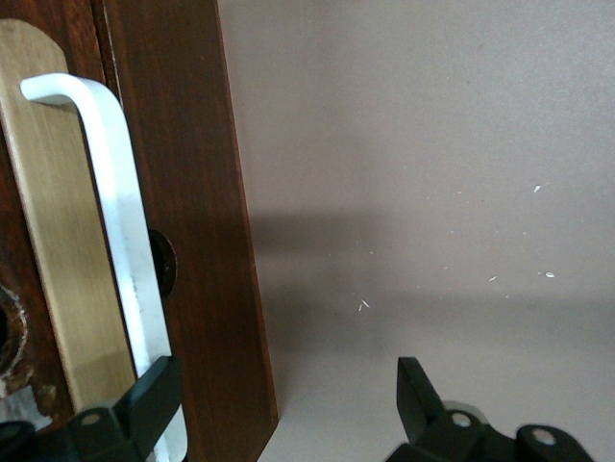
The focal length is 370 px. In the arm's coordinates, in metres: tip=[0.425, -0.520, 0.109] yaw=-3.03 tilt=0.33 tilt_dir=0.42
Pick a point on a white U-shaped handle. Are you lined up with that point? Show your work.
White U-shaped handle: pixel (99, 108)
Going straight down, the gripper lands at: (348, 289)
Error right in the image ≈ -0.053 m
Error up in the image ≈ 0.112 m
Image right, in the arm's axes = (cos(yaw), sin(yaw)) = (cos(-3.03), sin(-3.03)) = (-0.994, -0.111)
Image up, in the arm's axes = (-sin(yaw), cos(yaw)) = (0.111, -0.994)
Move = error right × image right + error up × image up = -0.053 × (-0.994, -0.111) + 0.112 × (0.111, -0.994) = (0.065, -0.105) m
Goal = tip + move = (0.425, -0.520) + (0.065, -0.105) = (0.490, -0.625) m
Length of the move = √(0.065² + (-0.105)²) = 0.123 m
Lined up (within 0.02 m)? 0.123 ≥ 0.02, so no
